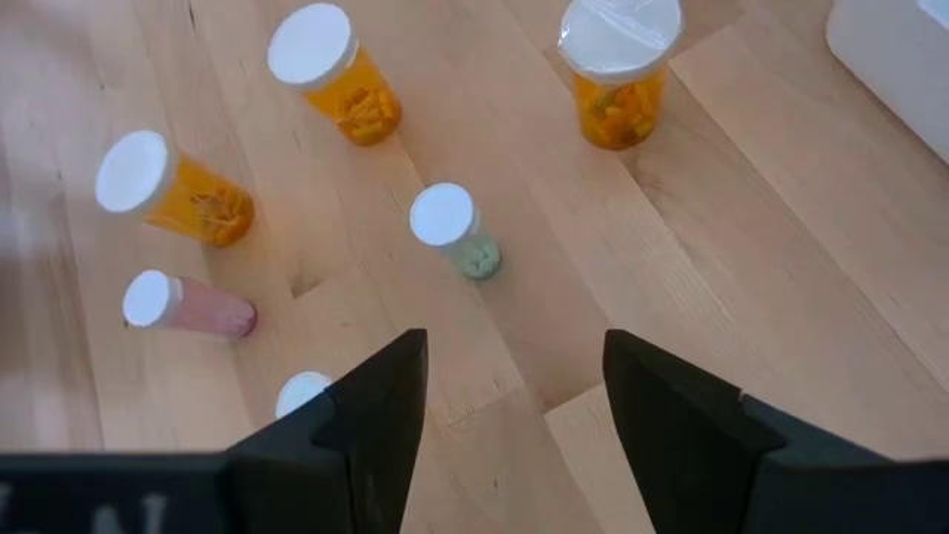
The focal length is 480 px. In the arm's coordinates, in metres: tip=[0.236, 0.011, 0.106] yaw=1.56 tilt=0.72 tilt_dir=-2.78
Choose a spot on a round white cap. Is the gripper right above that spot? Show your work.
Round white cap: at (137, 169)
Spot straight below the gripper: (573, 380)
Offset right in the picture ≈ -0.198 m
Offset up in the picture ≈ 0.099 m
Picture right, in the arm's axes = (cos(yaw), sin(yaw)) = (cos(1.56), sin(1.56)) = (0.011, 1.000)
Picture up, in the arm's axes = (-sin(yaw), cos(yaw)) = (-1.000, 0.011)
Move = offset right * picture right + offset up * picture up = -0.198 * (0.011, 1.000) + 0.099 * (-1.000, 0.011) = (-0.101, -0.197) m
New position = tip + move = (0.236, 0.011) + (-0.101, -0.197) = (0.135, -0.186) m
Distance to move = sqrt((-0.101)^2 + (-0.197)^2) = 0.221 m
Lined up (within 0.02 m)? 0.221 >= 0.02, so no
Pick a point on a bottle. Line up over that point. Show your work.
Bottle: at (450, 230)
Spot straight below the gripper: (573, 380)
Offset right in the picture ≈ -0.038 m
Offset up in the picture ≈ 0.053 m
Picture right, in the arm's axes = (cos(yaw), sin(yaw)) = (cos(1.56), sin(1.56)) = (0.011, 1.000)
Picture up, in the arm's axes = (-sin(yaw), cos(yaw)) = (-1.000, 0.011)
Move = offset right * picture right + offset up * picture up = -0.038 * (0.011, 1.000) + 0.053 * (-1.000, 0.011) = (-0.053, -0.037) m
New position = tip + move = (0.236, 0.011) + (-0.053, -0.037) = (0.183, -0.026) m
Distance to move = sqrt((-0.053)^2 + (-0.037)^2) = 0.065 m
Already lined up (within 0.02 m)? 0.065 >= 0.02, so no
